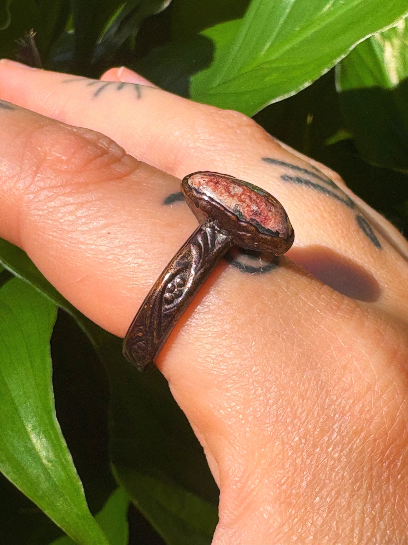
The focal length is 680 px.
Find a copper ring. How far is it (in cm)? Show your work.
Pixel: (204, 252)
Endpoints: (126, 356), (258, 188)
Size in pixels = √((258 - 126)² + (356 - 188)²) = 214 px
Physical size ≈ 2.7 cm
Distance from the camera = focal length · physical size / size in pixels = 680 · 2.7 / 214 = 8.6 cm
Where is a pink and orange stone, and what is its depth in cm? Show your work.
Pixel: (244, 201)
Endpoints: (193, 174), (290, 228)
Size in pixels = √((290 - 193)² + (228 - 174)²) = 111 px
Physical size ≈ 1.4 cm
Distance from the camera = focal length · physical size / size in pixels = 680 · 1.4 / 111 = 8.6 cm
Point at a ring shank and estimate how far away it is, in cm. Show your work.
Pixel: (174, 293)
Endpoints: (129, 360), (217, 226)
Size in pixels = √((217 - 129)² + (360 - 226)²) = 160 px
Physical size ≈ 2.0 cm
Distance from the camera = focal length · physical size / size in pixels = 680 · 2.0 / 160 = 8.5 cm
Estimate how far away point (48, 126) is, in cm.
10.0
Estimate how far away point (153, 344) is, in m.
0.085
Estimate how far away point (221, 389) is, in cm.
8.4
